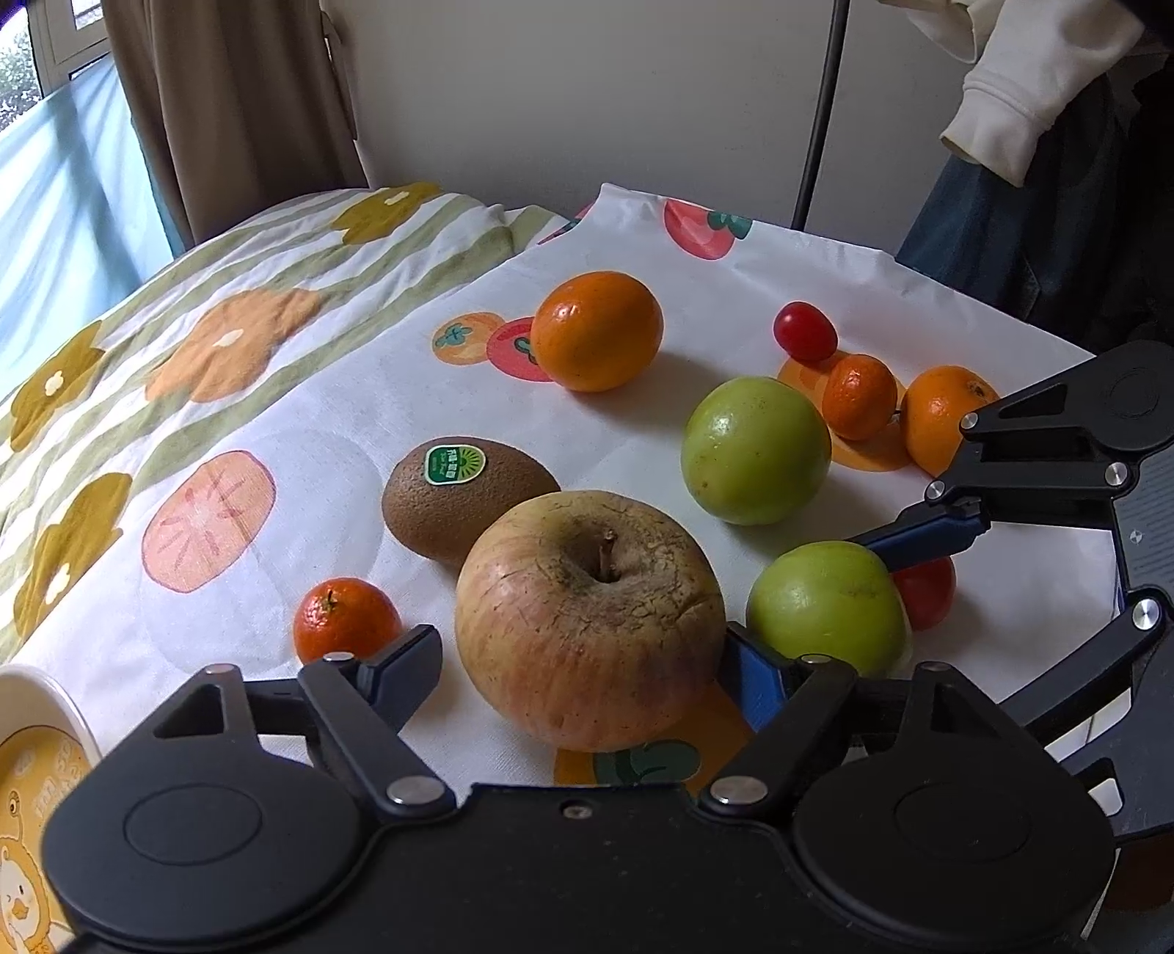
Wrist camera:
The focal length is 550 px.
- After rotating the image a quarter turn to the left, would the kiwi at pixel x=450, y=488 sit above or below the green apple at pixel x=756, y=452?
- below
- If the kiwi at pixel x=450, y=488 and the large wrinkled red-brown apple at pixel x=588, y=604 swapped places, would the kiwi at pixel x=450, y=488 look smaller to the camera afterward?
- no
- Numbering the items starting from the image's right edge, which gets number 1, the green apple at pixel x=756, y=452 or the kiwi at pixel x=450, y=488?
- the green apple
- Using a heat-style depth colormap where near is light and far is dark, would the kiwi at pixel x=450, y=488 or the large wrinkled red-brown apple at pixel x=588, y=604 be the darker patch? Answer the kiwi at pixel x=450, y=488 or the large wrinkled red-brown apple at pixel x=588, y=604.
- the kiwi
